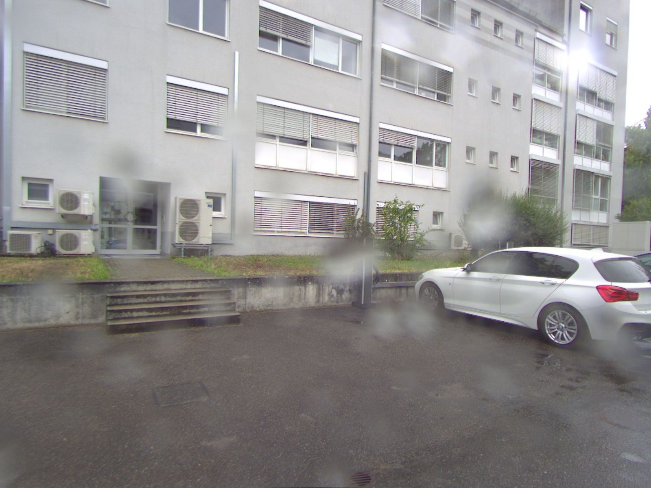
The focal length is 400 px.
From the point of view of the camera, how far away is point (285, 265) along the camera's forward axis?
945 cm

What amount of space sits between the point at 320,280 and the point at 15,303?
17.0 ft

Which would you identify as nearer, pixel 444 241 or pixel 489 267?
pixel 489 267

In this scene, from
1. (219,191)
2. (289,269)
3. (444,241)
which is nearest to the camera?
(289,269)

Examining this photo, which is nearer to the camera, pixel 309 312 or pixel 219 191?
pixel 309 312

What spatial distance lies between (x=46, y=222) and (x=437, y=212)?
14804 mm

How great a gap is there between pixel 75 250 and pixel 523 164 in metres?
20.7

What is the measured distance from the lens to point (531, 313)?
20.9ft

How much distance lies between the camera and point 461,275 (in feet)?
24.9

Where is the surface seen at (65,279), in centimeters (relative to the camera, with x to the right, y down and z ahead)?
(-402, 53, 610)

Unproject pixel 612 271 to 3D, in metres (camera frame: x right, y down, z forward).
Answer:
(3.95, 0.36, 5.59)

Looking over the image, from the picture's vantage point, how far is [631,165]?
32.2 meters

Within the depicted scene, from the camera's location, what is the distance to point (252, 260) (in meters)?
10.2

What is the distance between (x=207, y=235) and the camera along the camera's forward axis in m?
12.1

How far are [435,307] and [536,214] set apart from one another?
25.4ft

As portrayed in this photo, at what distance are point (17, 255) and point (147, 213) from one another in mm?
7133

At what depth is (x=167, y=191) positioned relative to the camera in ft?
40.1

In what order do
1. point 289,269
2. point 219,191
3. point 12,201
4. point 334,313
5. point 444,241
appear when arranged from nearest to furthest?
point 334,313
point 289,269
point 12,201
point 219,191
point 444,241

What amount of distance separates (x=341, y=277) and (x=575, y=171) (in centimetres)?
2319

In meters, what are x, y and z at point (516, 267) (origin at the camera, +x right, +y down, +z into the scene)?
(3.14, 0.38, 6.63)

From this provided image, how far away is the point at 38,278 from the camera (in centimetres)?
604

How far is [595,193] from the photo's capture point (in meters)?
25.7

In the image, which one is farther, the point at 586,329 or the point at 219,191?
the point at 219,191
